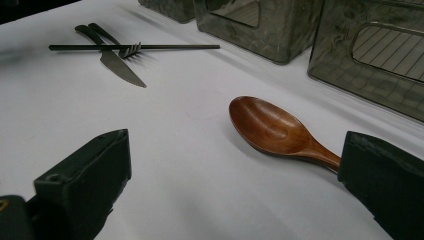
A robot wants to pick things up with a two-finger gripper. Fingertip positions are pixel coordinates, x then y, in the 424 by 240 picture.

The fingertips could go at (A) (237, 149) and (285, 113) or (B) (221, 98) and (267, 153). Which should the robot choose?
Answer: A

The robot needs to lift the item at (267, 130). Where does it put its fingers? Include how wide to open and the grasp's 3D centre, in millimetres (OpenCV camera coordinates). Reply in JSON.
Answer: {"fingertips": [[213, 127], [332, 138]], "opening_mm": 87, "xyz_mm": [44, 10, 164]}

